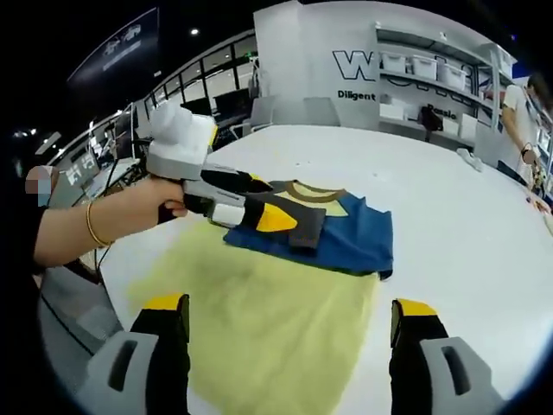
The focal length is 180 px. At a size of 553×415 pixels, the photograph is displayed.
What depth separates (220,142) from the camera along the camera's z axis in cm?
207.5

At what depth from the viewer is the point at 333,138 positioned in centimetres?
73.7

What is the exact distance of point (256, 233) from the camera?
1.016 feet

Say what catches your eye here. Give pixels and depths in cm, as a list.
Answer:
- pale yellow rectangular cloth template (268, 320): 19.3 cm

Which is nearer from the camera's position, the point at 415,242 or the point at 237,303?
the point at 237,303

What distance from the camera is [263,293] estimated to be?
224mm

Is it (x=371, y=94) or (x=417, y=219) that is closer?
(x=417, y=219)

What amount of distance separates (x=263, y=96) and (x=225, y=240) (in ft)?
8.272

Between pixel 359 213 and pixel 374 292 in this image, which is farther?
pixel 359 213

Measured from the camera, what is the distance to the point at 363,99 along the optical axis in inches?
77.27

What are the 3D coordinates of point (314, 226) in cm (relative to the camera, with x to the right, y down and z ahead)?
(4.6, 1.8, 30.5)

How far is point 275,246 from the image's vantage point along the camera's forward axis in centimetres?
28.3

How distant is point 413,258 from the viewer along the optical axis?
0.231m

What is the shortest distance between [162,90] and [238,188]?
6229 mm

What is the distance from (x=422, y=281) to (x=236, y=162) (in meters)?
0.624

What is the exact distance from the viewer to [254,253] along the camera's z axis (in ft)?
0.919

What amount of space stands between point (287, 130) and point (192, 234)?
83.1 cm

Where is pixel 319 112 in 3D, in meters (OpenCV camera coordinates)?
(0.358, -1.143, 1.759)
